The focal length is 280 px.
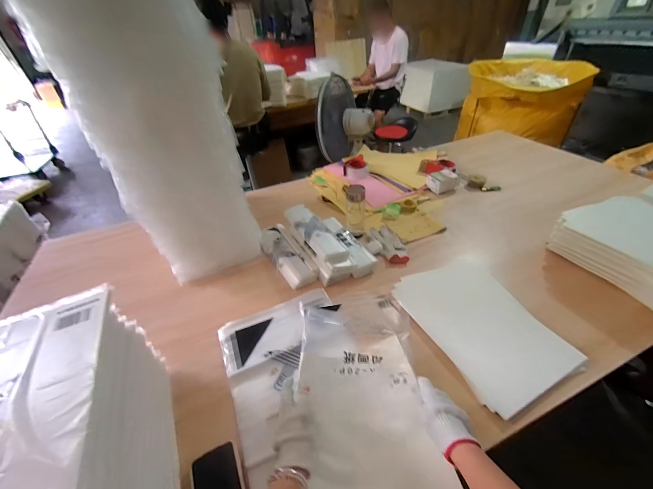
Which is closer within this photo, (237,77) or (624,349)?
(624,349)

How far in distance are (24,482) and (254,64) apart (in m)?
2.06

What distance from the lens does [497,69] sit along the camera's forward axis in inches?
88.11

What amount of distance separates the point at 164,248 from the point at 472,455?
84.8 centimetres

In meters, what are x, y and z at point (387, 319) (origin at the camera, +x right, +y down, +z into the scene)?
(0.156, 0.192, 0.710)

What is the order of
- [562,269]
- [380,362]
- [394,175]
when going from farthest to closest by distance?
[394,175] > [562,269] > [380,362]

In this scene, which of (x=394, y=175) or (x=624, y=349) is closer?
(x=624, y=349)

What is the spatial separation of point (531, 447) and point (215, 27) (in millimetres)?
2740

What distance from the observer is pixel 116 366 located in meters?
0.41

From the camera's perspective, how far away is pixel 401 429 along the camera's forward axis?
1.635 feet

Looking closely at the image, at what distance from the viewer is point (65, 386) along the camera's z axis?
330 millimetres

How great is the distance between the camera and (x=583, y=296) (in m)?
0.74

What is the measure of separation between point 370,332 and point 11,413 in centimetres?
55.6

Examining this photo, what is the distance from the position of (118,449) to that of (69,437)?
93 mm

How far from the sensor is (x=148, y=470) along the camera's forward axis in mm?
408

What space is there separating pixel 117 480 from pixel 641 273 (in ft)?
3.62

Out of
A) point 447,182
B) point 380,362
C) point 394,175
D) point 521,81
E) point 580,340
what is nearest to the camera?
point 380,362

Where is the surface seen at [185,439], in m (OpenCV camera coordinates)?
(-0.279, 0.385, 0.546)

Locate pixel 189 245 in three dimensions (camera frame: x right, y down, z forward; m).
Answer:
(-0.421, 0.002, 0.850)

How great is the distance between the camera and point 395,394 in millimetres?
532

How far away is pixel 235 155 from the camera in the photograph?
74.2 centimetres

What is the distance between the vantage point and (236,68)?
67.23 inches

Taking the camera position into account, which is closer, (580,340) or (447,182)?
(580,340)
